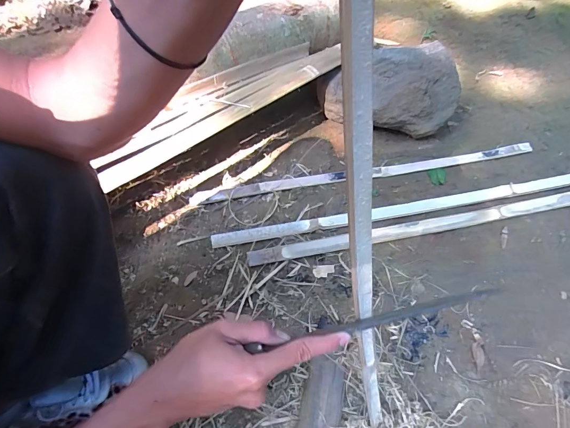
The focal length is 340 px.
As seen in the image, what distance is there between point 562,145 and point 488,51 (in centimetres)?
54.0

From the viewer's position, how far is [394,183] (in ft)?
2.678

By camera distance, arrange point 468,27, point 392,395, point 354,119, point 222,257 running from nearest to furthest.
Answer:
point 354,119
point 392,395
point 222,257
point 468,27

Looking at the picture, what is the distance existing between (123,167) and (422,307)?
62.2 centimetres

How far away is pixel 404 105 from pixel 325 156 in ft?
0.730

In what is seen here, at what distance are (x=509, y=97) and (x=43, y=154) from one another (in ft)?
3.942

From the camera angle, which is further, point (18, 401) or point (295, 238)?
point (295, 238)

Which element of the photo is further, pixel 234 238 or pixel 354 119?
pixel 234 238

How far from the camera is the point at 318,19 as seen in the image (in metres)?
0.809

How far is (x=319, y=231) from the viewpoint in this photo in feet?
2.435

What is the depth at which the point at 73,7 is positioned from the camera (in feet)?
4.518

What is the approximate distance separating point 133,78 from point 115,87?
0.017 m

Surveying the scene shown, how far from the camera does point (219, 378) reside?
0.900ft

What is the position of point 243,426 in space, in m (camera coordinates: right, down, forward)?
(-0.066, 0.336, 0.537)

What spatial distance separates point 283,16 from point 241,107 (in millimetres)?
263

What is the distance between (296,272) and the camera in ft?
2.262

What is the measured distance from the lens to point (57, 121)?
0.820 feet

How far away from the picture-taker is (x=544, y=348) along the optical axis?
0.603m

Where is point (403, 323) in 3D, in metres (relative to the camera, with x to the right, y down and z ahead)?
(0.225, 0.207, 0.628)

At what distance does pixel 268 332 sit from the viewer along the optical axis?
12.31 inches

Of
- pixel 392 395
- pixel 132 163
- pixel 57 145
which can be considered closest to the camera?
pixel 57 145

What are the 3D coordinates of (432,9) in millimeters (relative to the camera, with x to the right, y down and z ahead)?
(615, -845, 1374)

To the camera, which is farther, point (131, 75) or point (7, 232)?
point (7, 232)
